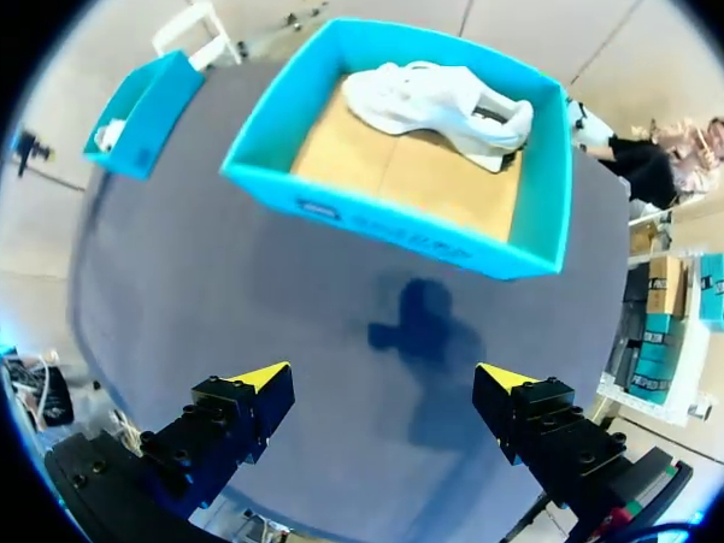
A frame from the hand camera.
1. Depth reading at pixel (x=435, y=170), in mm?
The depth is 347 mm.
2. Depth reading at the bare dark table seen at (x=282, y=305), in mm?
The depth is 358 mm.
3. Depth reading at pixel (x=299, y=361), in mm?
The depth is 350 mm.
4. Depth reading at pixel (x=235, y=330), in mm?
The depth is 363 mm.
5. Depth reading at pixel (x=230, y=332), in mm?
The depth is 364 mm.
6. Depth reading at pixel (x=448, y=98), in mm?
The depth is 240 mm.
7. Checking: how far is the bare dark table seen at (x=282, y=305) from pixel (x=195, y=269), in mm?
roughly 187 mm
